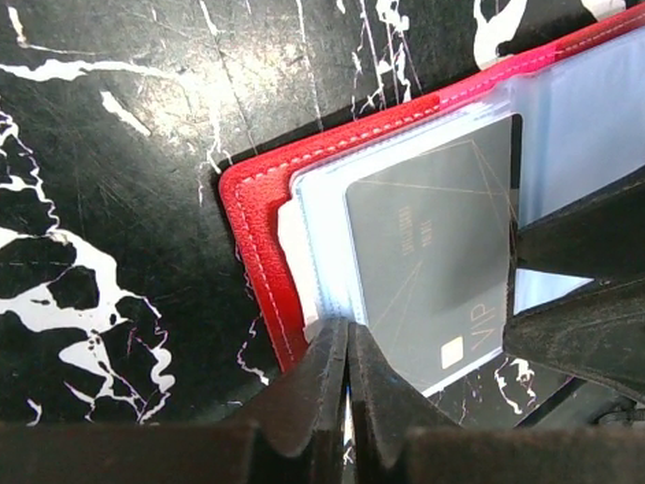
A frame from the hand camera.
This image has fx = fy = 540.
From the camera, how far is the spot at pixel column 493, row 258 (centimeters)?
Estimated at 16.3 cm.

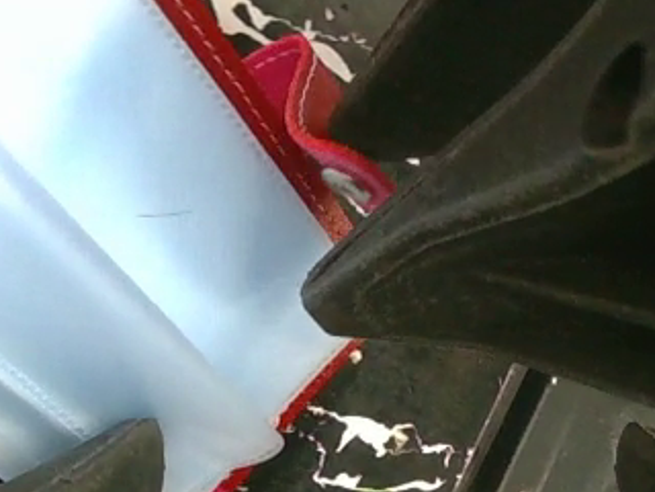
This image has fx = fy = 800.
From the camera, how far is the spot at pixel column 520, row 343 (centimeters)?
Estimated at 11.7 cm.

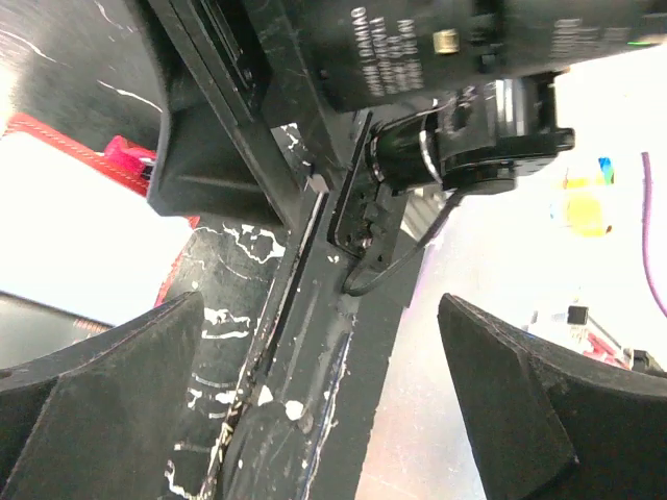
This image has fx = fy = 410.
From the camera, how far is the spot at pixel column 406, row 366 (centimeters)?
Estimated at 38.3 cm.

